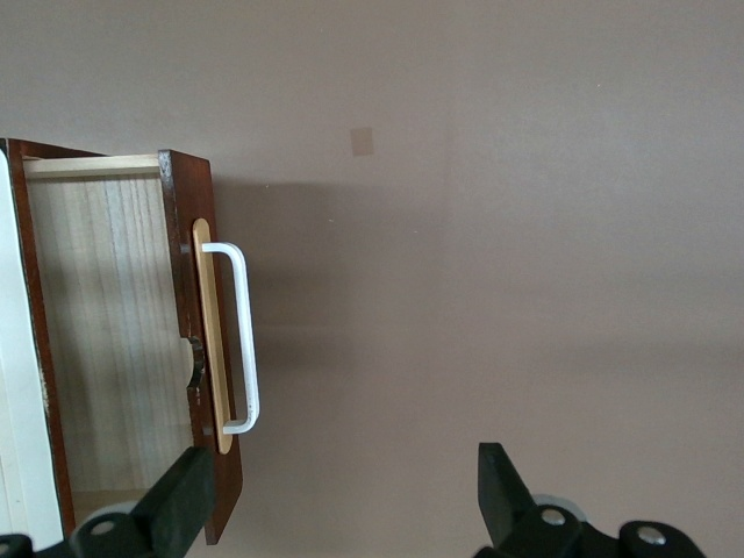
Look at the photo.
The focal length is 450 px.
Test item: indicate whether the white U-shaped bar handle is located left or right of the gripper.
A. right B. left
Answer: B
how far ahead along the gripper direction is the white U-shaped bar handle
A. 0.129 m B. 0.210 m
Answer: B
